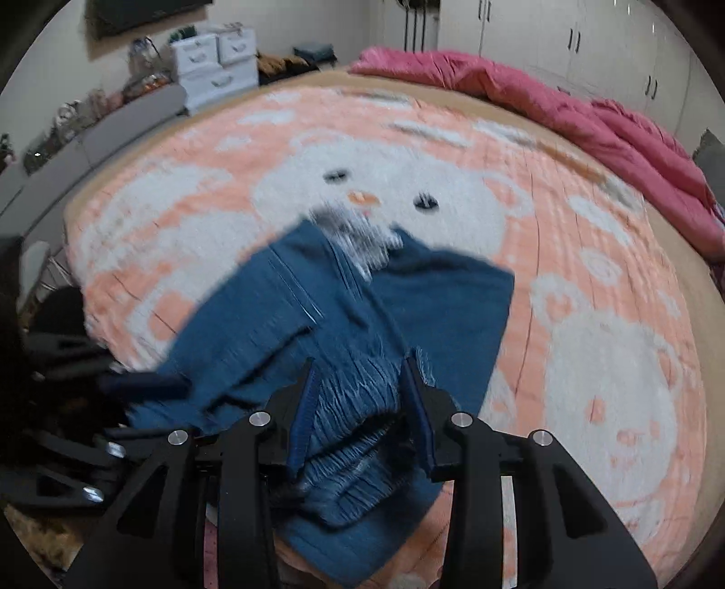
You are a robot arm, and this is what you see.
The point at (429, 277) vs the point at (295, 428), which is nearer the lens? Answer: the point at (295, 428)
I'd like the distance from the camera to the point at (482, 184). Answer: 0.316 m
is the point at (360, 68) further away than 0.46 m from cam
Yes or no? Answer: yes
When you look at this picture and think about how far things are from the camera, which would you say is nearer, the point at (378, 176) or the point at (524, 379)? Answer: the point at (524, 379)
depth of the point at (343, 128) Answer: 0.413 m
